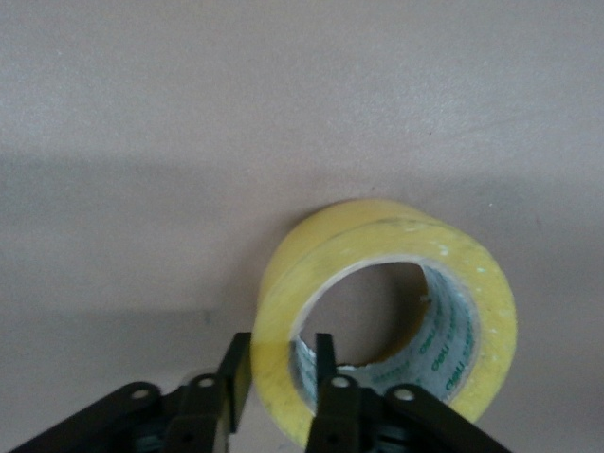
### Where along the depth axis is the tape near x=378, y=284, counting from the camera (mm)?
Approximately 186 mm.

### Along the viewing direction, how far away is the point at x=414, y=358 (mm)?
Close to 180 mm.

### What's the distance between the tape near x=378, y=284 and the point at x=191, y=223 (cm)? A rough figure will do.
Roughly 10 cm.

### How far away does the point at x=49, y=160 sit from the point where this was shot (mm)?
Roughly 161 mm.

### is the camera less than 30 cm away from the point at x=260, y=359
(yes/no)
Yes.

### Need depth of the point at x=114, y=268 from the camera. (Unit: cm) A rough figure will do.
It's about 17 cm away.

